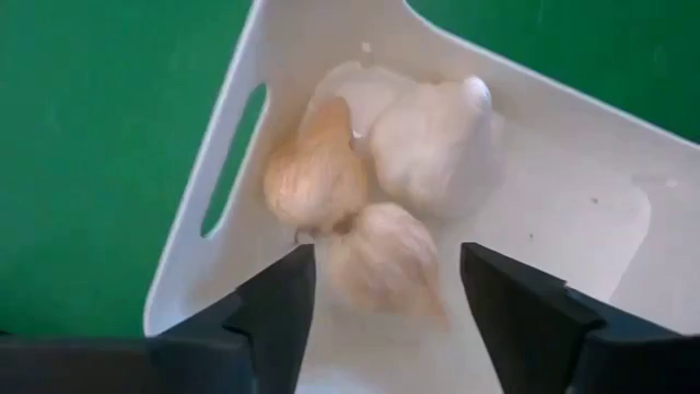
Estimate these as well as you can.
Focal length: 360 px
- The whitish garlic bulb at (383,256) — how wide is it in reality (cm)? No need to be exact.
- ~4 cm
- What's the distance to the whitish garlic bulb at (383,256) from the camera position (cm)? No need to be exact.
- ~13 cm
